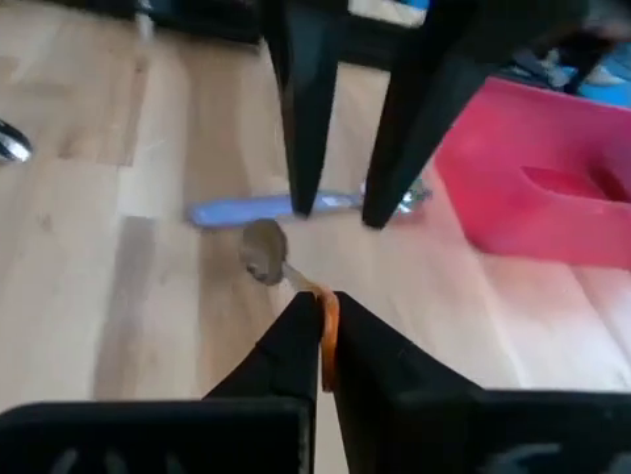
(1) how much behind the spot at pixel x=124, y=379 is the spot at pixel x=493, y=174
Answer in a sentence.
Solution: The spot at pixel x=493, y=174 is farther from the camera than the spot at pixel x=124, y=379 by 10.9 centimetres.
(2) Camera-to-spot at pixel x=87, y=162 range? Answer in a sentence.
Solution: The z-distance from the camera to the spot at pixel x=87, y=162 is 24.6 centimetres.
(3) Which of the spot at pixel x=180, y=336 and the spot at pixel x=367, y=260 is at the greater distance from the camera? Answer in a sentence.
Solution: Comparing the spot at pixel x=180, y=336 with the spot at pixel x=367, y=260, the object at greater depth is the spot at pixel x=367, y=260.
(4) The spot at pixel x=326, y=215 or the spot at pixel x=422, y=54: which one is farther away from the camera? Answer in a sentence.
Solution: Of the two, the spot at pixel x=326, y=215 and the spot at pixel x=422, y=54, the farther is the spot at pixel x=326, y=215.
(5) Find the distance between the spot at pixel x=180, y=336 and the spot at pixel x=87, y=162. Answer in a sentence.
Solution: Measured point to point, the spot at pixel x=180, y=336 and the spot at pixel x=87, y=162 are 12.7 centimetres apart.
